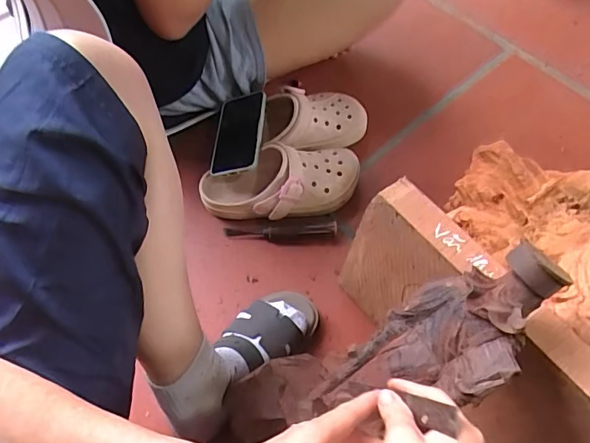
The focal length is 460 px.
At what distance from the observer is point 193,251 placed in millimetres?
689

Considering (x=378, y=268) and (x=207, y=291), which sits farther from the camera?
(x=207, y=291)

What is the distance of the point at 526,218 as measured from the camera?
0.57m

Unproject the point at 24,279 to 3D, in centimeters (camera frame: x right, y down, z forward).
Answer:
(-19.4, 4.2, 32.2)

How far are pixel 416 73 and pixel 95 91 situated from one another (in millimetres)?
754

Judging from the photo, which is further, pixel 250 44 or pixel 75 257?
pixel 250 44

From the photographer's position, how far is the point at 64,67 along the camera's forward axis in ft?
1.08

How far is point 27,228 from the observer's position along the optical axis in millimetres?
318

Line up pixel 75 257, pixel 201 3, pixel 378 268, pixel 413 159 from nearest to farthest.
pixel 75 257, pixel 378 268, pixel 201 3, pixel 413 159

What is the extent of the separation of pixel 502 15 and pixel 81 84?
0.89 m

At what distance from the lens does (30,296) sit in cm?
32.5

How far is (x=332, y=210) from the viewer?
716 millimetres

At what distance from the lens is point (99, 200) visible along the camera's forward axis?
326mm

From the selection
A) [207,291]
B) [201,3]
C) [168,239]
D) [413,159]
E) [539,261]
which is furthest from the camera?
[413,159]

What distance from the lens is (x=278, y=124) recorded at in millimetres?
789

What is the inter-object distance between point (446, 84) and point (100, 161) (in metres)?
0.84

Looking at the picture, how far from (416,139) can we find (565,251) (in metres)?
0.34

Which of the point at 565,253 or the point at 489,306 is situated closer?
the point at 489,306

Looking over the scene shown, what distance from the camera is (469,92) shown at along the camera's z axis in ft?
2.69

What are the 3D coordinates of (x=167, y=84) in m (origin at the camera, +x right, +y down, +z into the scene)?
(-0.200, -0.213, 0.730)

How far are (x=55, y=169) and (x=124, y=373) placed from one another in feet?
0.59

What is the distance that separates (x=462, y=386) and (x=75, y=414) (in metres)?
0.29

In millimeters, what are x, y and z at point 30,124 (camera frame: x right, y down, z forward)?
(-184, -67, 318)
